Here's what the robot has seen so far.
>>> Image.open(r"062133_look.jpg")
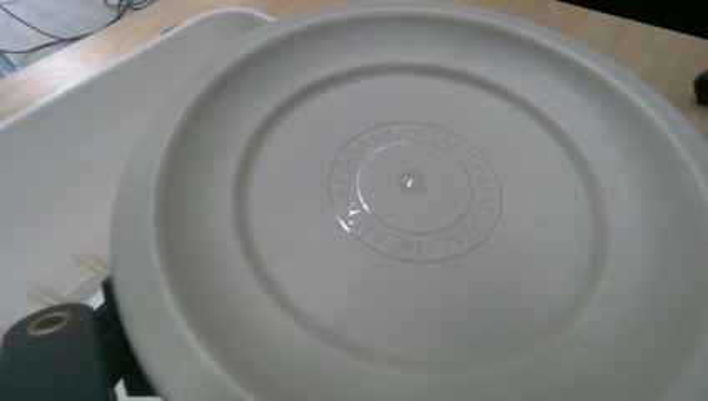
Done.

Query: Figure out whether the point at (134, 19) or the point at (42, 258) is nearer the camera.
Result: The point at (42, 258).
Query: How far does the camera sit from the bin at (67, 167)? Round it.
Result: 0.17 metres.
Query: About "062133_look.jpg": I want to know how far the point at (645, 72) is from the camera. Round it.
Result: 0.28 metres.
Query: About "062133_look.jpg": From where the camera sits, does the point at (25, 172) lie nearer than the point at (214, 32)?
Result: Yes.
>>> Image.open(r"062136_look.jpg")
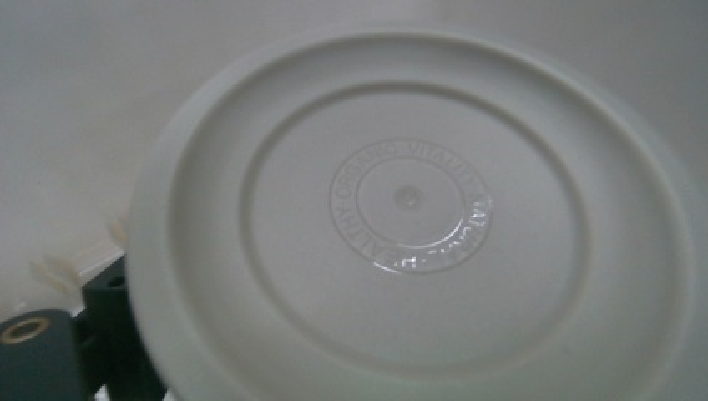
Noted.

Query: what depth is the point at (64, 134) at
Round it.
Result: 0.10 metres.
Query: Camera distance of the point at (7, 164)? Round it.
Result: 0.10 metres.
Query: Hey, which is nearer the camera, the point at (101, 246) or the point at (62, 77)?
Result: The point at (62, 77).
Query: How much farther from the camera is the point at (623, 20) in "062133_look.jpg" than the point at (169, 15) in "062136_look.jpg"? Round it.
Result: 0.22 metres.
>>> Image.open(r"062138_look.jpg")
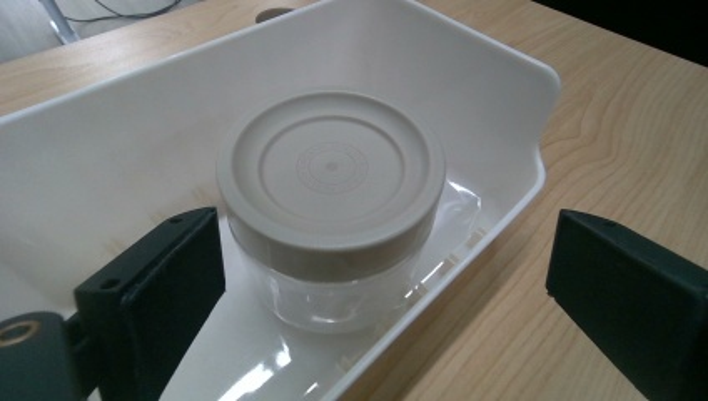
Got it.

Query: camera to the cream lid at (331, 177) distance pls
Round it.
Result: 0.13 metres.
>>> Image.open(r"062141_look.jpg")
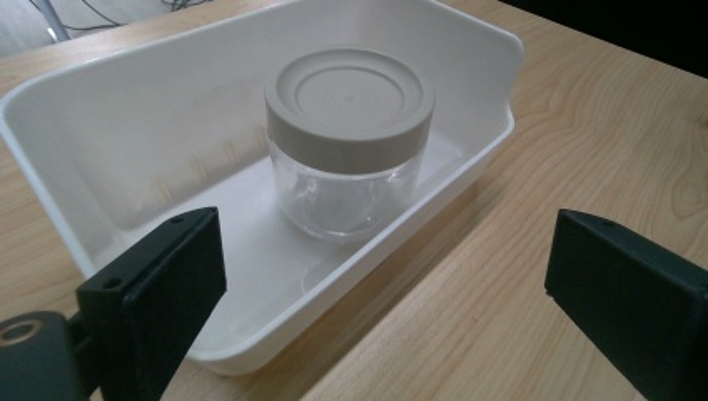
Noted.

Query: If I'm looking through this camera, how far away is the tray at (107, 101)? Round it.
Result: 0.18 metres.
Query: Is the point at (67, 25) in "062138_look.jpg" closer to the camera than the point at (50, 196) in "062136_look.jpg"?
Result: No.
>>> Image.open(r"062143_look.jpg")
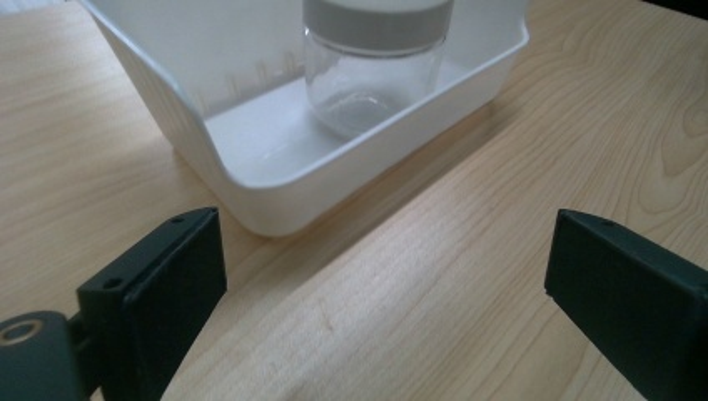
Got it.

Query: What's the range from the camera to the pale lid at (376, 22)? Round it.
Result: 0.16 metres.
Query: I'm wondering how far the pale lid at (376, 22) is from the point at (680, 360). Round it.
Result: 0.15 metres.
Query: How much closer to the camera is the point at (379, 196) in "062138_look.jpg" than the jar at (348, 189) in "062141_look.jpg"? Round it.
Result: 0.04 metres.
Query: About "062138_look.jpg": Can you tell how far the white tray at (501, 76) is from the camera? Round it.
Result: 0.18 metres.
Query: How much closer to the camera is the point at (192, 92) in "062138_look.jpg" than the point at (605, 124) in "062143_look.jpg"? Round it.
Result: 0.09 metres.
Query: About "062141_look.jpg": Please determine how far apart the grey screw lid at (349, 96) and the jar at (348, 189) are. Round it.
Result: 0.04 metres.
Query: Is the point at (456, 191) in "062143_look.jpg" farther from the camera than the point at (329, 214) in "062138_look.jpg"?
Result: Yes.
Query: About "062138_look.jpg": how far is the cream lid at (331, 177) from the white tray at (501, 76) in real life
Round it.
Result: 0.11 metres.
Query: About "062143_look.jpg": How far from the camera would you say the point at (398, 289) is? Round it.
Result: 0.18 metres.
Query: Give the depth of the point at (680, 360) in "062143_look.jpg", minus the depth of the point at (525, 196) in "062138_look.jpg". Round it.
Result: -0.11 metres.
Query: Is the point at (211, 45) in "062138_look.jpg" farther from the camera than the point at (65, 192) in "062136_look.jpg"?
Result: Yes.
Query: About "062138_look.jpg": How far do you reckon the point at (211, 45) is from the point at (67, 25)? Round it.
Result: 1.70 metres.
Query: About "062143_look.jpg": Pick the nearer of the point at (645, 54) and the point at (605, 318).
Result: The point at (605, 318).
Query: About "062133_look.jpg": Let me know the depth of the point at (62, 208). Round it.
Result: 0.18 metres.
